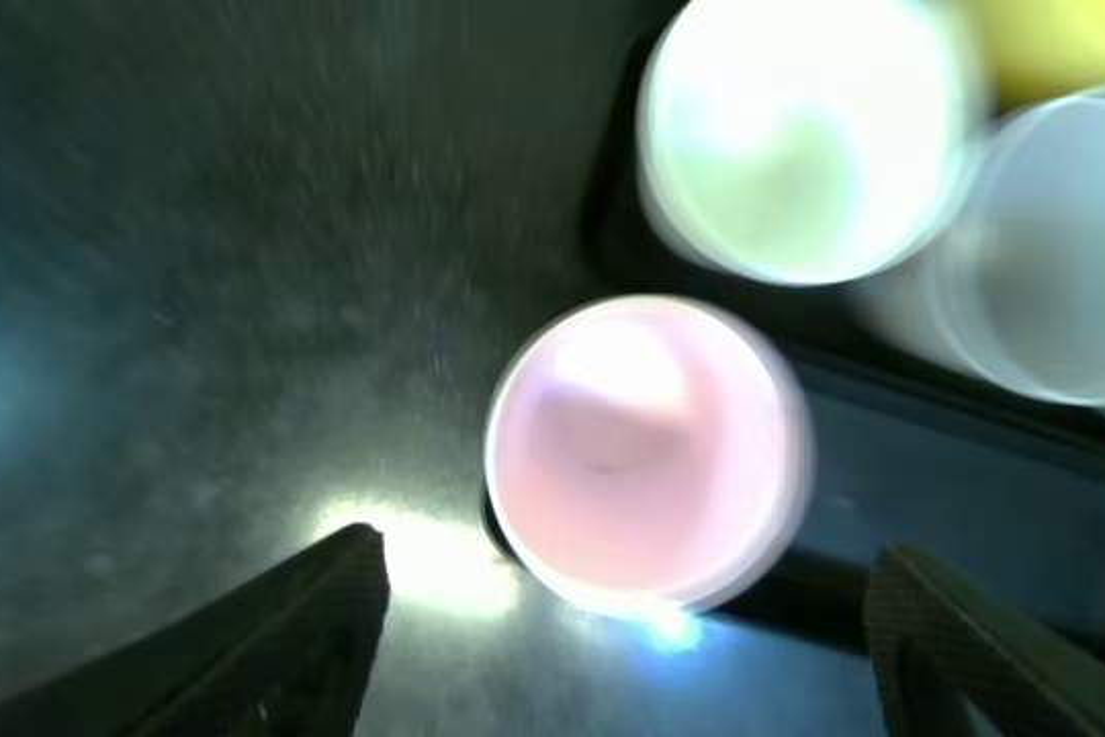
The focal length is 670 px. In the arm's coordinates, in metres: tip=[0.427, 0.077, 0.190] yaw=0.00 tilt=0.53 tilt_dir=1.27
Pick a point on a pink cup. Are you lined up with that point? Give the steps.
Pink cup: pixel (637, 539)
Where the gripper would land: (561, 512)
Gap right in the image: about 0.021 m
Gap up in the image: about -0.008 m
Image right, in the arm's axes = (cos(yaw), sin(yaw)) = (cos(0.00), sin(0.00)) = (1.000, 0.000)
Image up, in the arm's axes = (-sin(yaw), cos(yaw)) = (0.000, 1.000)
Move = gap right * image right + gap up * image up = 0.021 * (1.000, 0.000) + (-0.008) * (0.000, 1.000) = (0.021, -0.008) m
New position = tip + move = (0.427, 0.077) + (0.021, -0.008) = (0.448, 0.069) m
Length of the move = sqrt(0.021^2 + (-0.008)^2) = 0.022 m
Lined up (within 0.02 m)? 0.022 >= 0.02, so no
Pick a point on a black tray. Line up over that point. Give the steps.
Black tray: pixel (1101, 525)
Where the gripper would land: (561, 512)
Gap right in the image: about 0.227 m
Gap up in the image: about -0.020 m
Image right, in the arm's axes = (cos(yaw), sin(yaw)) = (cos(0.00), sin(0.00)) = (1.000, 0.000)
Image up, in the arm's axes = (-sin(yaw), cos(yaw)) = (0.000, 1.000)
Move = gap right * image right + gap up * image up = 0.227 * (1.000, 0.000) + (-0.020) * (0.000, 1.000) = (0.227, -0.020) m
New position = tip + move = (0.427, 0.077) + (0.227, -0.020) = (0.654, 0.057) m
Length of the move = sqrt(0.227^2 + (-0.020)^2) = 0.228 m
Lined up already (within 0.02 m)? 0.228 >= 0.02, so no
